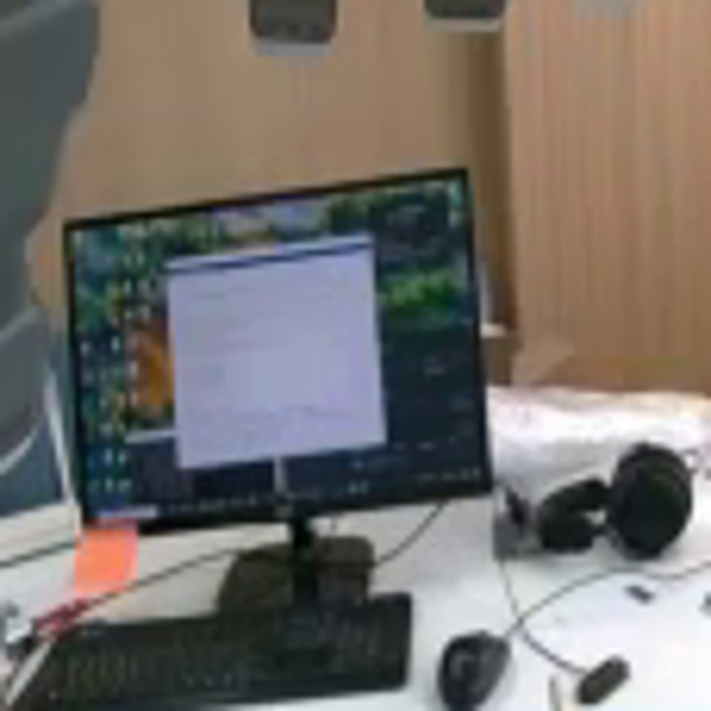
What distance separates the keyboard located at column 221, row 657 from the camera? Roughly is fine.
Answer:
40 in, roughly.
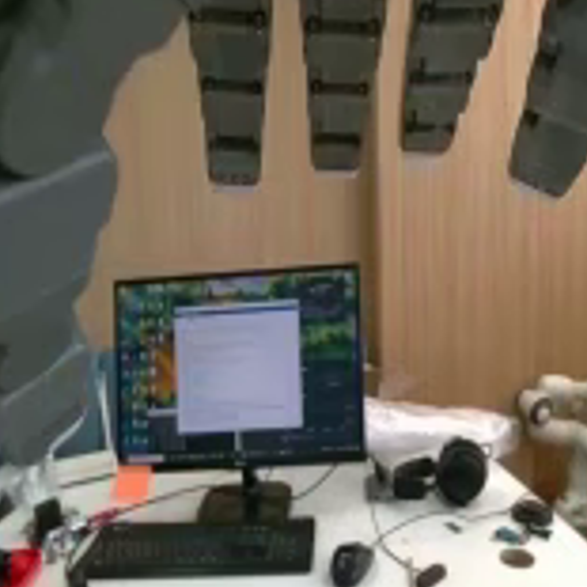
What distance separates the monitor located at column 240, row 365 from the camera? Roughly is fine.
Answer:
44 in, roughly.
